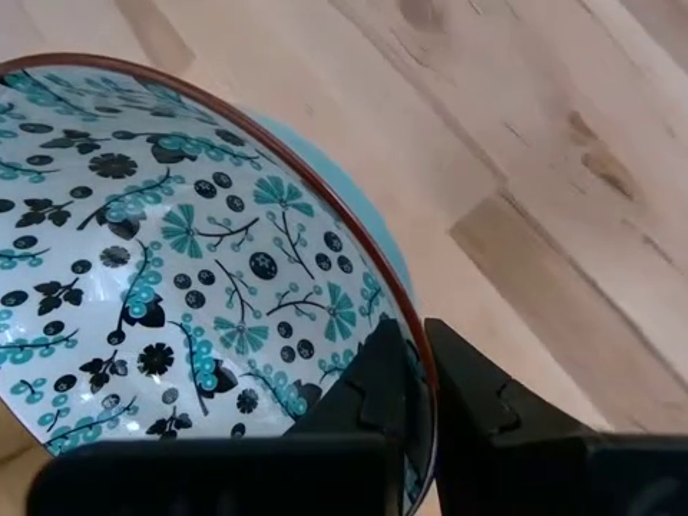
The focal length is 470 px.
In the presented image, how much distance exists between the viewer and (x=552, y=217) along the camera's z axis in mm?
237

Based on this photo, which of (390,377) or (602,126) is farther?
(602,126)

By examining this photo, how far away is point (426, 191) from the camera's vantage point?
0.857 ft

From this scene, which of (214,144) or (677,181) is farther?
(677,181)

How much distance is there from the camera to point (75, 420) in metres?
0.135

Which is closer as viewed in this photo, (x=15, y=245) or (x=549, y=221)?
(x=15, y=245)

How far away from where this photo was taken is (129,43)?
32.3cm

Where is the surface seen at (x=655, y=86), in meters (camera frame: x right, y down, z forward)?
(0.146, -0.080, 0.210)

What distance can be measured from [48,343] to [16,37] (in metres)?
0.336

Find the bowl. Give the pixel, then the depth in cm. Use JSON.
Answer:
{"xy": [241, 308], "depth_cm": 14.2}

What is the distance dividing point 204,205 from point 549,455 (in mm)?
112

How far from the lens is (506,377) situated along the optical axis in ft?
0.242

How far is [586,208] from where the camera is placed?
0.756 ft

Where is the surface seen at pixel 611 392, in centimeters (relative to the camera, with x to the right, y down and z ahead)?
(14.3, 7.2, 24.0)

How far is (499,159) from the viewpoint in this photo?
9.57 inches

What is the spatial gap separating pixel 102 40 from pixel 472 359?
35.6cm

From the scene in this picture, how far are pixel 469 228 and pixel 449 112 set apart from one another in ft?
0.208

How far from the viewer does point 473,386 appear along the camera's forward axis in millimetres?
71
